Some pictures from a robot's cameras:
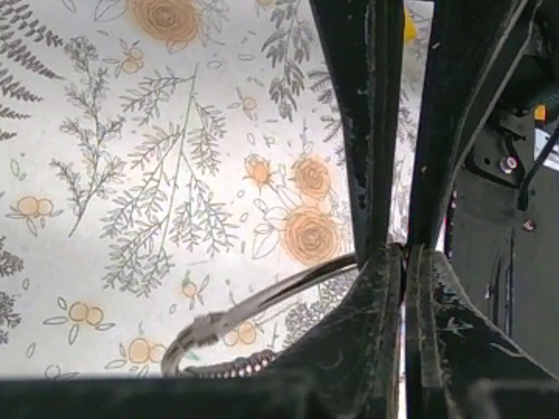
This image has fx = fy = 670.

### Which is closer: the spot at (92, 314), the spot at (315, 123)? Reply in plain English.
The spot at (92, 314) is closer to the camera.

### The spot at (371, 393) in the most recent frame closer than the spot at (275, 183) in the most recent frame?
Yes

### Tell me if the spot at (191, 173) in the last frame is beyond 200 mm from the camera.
Yes

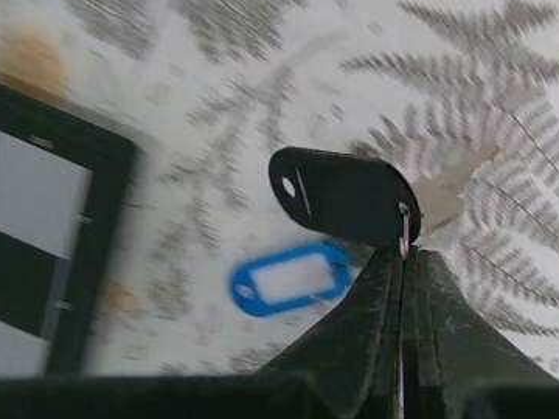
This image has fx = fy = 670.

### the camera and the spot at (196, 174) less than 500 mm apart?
Yes

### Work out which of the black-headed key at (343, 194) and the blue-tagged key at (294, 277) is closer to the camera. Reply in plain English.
The black-headed key, by the look of it.

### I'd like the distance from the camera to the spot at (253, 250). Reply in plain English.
254 mm.

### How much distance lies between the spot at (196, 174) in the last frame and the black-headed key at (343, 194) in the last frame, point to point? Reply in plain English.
It comes to 114 mm.

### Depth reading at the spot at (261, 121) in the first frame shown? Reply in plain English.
It's 456 mm away.

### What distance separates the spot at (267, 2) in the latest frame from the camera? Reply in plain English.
Maybe 226 mm.

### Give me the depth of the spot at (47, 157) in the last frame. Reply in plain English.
The depth is 248 mm.

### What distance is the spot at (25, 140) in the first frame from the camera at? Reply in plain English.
Depth: 390 mm.

